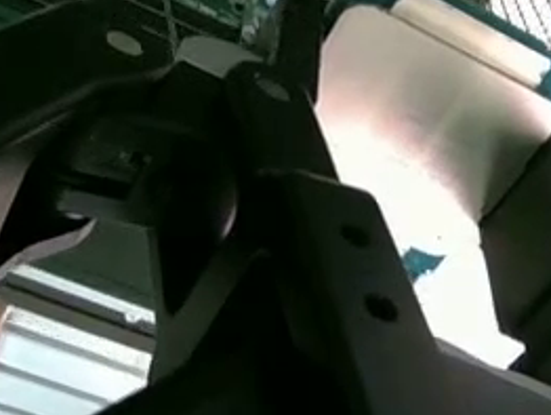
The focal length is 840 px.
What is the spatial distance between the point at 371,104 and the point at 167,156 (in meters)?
0.050

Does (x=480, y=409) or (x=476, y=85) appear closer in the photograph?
(x=480, y=409)

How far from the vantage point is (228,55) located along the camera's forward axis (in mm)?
131

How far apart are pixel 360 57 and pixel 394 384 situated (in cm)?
8.4

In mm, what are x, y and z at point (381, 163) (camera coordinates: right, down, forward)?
(19, -8, 150)

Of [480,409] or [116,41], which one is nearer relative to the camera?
[480,409]

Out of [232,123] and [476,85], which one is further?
[476,85]

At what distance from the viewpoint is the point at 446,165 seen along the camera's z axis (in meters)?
0.150

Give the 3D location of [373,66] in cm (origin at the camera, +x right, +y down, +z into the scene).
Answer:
(1.8, -2.5, 14.7)

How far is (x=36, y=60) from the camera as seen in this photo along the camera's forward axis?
4.00 inches

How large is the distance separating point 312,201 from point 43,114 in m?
0.032

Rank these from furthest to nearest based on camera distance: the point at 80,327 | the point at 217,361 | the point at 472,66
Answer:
the point at 80,327, the point at 472,66, the point at 217,361

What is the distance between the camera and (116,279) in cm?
28.7

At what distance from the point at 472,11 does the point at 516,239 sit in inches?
1.68

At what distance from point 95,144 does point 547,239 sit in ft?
0.243

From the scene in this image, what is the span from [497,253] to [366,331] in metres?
0.074

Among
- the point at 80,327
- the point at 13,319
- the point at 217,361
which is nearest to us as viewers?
the point at 217,361

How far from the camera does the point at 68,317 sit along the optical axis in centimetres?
28.5

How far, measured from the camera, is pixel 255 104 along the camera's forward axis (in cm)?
11.0

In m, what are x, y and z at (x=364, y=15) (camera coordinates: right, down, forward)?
(0.016, -0.034, 0.146)

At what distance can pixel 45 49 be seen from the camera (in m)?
0.104

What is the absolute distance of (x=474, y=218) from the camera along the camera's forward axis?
0.494 ft

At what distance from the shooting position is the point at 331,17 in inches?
5.92
